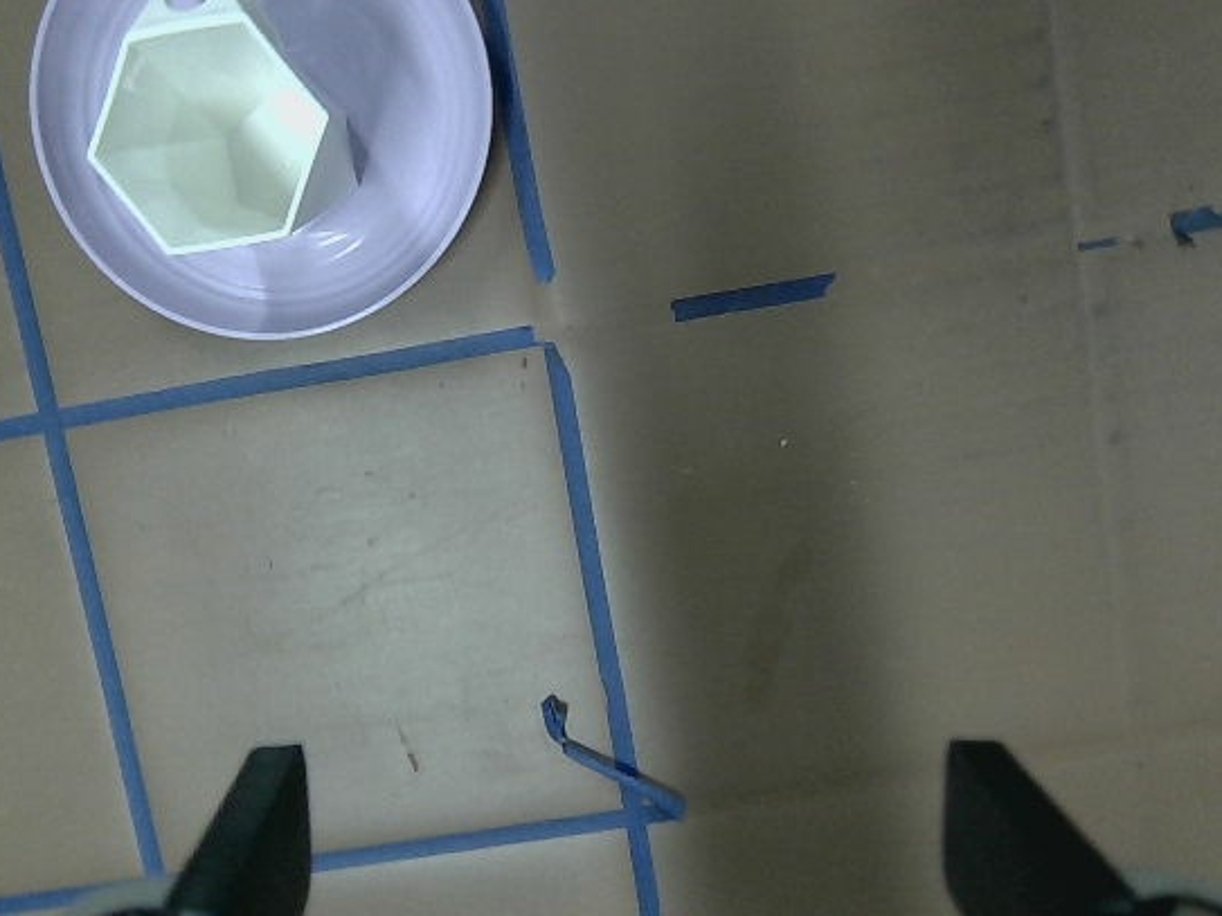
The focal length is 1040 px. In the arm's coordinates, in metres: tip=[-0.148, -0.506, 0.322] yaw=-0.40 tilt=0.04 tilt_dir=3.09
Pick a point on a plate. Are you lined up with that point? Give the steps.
Plate: at (397, 208)
Where the gripper would land: (606, 419)
Error right in the picture ≈ -0.094 m
Error up in the picture ≈ 0.098 m
Picture right, in the arm's axes = (cos(yaw), sin(yaw)) = (cos(-0.40), sin(-0.40)) = (0.921, -0.389)
Picture up, in the arm's axes = (-sin(yaw), cos(yaw)) = (0.389, 0.921)
Move = error right · picture right + error up · picture up = -0.094 · (0.921, -0.389) + 0.098 · (0.389, 0.921) = (-0.048, 0.127) m
New position = tip + move = (-0.148, -0.506) + (-0.048, 0.127) = (-0.196, -0.379) m
Length of the move = √((-0.048)² + 0.127²) = 0.136 m
Lined up (within 0.02 m)? 0.136 ≥ 0.02, so no
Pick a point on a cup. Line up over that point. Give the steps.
Cup: at (205, 136)
Where the gripper would land: (606, 419)
Error right in the picture ≈ -0.171 m
Error up in the picture ≈ 0.129 m
Picture right, in the arm's axes = (cos(yaw), sin(yaw)) = (cos(-0.40), sin(-0.40)) = (0.921, -0.389)
Picture up, in the arm's axes = (-sin(yaw), cos(yaw)) = (0.389, 0.921)
Move = error right · picture right + error up · picture up = -0.171 · (0.921, -0.389) + 0.129 · (0.389, 0.921) = (-0.107, 0.185) m
New position = tip + move = (-0.148, -0.506) + (-0.107, 0.185) = (-0.255, -0.321) m
Length of the move = √((-0.107)² + 0.185²) = 0.214 m
Lined up already (within 0.02 m)? 0.214 ≥ 0.02, so no
